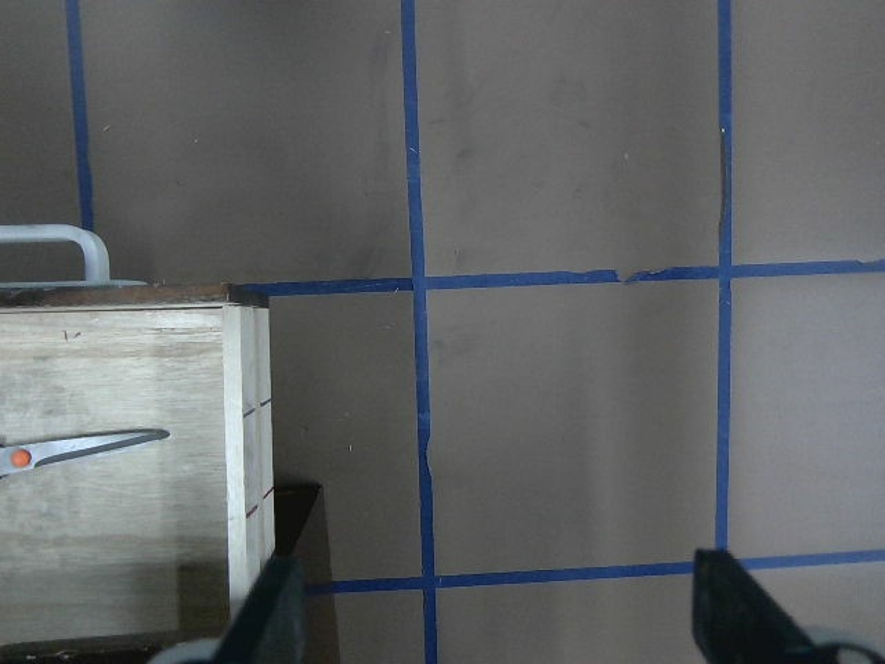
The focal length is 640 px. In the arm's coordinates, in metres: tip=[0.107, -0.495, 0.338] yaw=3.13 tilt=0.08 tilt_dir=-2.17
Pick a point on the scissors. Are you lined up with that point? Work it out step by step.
Scissors: at (17, 457)
Spot straight below the gripper: (445, 393)
Gap right in the image ≈ -0.249 m
Gap up in the image ≈ -0.014 m
Image right, in the arm's axes = (cos(yaw), sin(yaw)) = (cos(3.13), sin(3.13)) = (-1.000, 0.012)
Image up, in the arm's axes = (-sin(yaw), cos(yaw)) = (-0.012, -1.000)
Move = gap right × image right + gap up × image up = -0.249 × (-1.000, 0.012) + (-0.014) × (-0.012, -1.000) = (0.249, 0.011) m
New position = tip + move = (0.107, -0.495) + (0.249, 0.011) = (0.356, -0.484) m
Distance to move = √(0.249² + 0.011²) = 0.249 m
Lined up (within 0.02 m)? 0.249 ≥ 0.02, so no
